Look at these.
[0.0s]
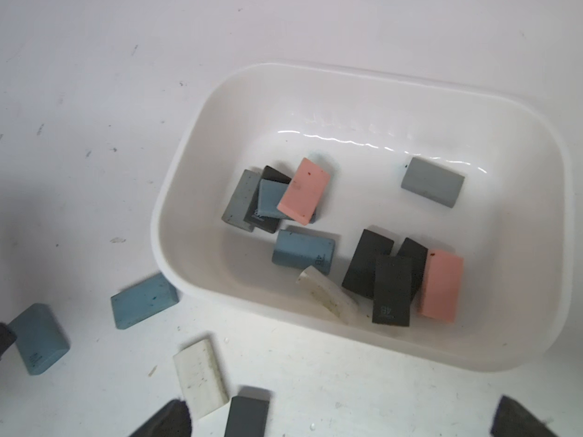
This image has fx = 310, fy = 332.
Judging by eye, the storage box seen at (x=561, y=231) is 157 mm from the camera.
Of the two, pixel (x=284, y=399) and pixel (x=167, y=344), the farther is pixel (x=167, y=344).
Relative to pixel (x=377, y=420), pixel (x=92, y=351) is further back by 62 mm.
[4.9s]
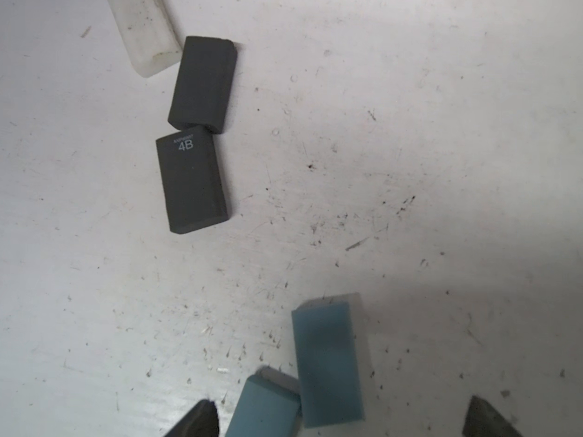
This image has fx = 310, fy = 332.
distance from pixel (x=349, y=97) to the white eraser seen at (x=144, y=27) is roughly 113 mm
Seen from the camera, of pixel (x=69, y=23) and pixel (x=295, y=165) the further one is pixel (x=69, y=23).
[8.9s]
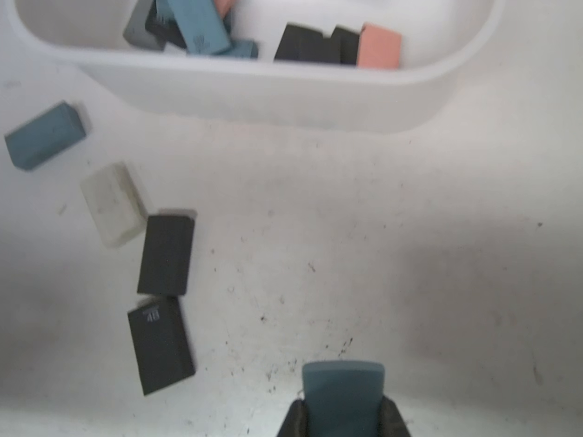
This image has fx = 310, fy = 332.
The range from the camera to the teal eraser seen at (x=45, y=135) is 236 mm.
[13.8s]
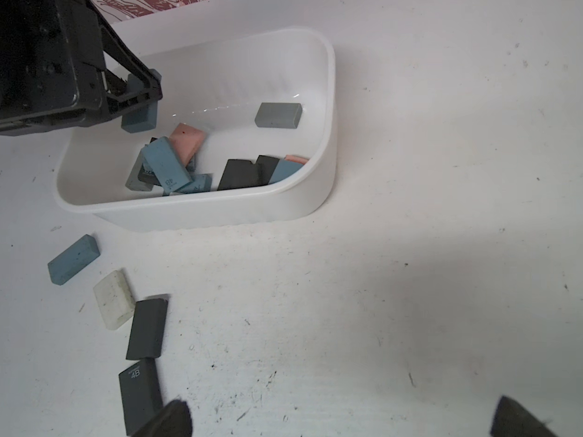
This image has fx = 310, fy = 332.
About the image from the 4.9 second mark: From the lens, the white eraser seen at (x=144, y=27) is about 183 mm away.
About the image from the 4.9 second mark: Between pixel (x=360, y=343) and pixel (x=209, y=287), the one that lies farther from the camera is pixel (x=209, y=287).
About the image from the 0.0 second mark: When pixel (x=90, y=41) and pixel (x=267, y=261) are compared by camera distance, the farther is pixel (x=90, y=41).
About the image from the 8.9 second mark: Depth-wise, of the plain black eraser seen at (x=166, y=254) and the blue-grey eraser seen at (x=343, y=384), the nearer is the blue-grey eraser.
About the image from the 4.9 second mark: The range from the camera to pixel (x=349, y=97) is 161 mm.
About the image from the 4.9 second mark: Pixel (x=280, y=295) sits 147 mm from the camera.
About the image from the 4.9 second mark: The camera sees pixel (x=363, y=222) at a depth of 146 mm.
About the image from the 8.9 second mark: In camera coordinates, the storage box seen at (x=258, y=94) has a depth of 171 mm.
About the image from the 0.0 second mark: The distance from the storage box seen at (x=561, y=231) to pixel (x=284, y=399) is 203 mm.
